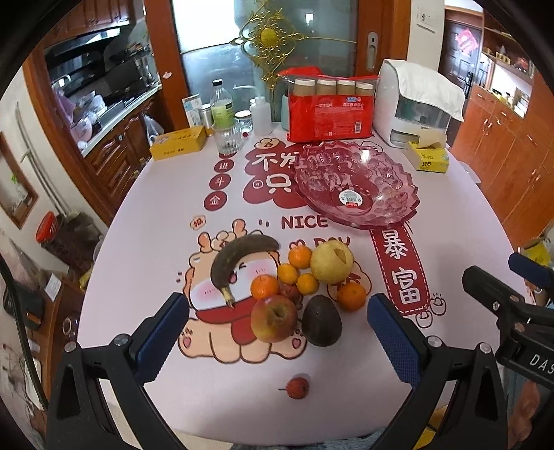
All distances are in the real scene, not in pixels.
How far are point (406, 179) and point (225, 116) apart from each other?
0.549m

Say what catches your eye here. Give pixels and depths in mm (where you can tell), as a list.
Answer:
- blackened banana (236,257): 360 mm
- empty pink glass bowl (357,183)

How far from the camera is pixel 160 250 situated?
39.7cm

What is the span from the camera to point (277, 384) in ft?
0.822

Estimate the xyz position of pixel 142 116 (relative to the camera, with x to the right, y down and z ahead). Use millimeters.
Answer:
(-1175, -1041, 1385)

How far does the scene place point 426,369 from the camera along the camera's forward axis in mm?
49

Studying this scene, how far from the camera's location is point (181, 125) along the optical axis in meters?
0.679

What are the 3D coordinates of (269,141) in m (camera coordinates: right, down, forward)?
(-0.020, -0.289, 0.614)

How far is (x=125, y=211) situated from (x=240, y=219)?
34.1 cm

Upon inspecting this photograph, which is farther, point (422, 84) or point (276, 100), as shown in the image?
point (276, 100)

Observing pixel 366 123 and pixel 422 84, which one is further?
pixel 366 123

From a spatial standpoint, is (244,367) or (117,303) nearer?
(244,367)

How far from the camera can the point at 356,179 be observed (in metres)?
0.483

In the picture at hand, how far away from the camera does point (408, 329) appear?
0.237ft

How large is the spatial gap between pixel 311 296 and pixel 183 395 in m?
0.267

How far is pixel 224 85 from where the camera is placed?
60.4cm

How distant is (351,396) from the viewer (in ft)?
0.754

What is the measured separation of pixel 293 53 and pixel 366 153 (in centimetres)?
43.7
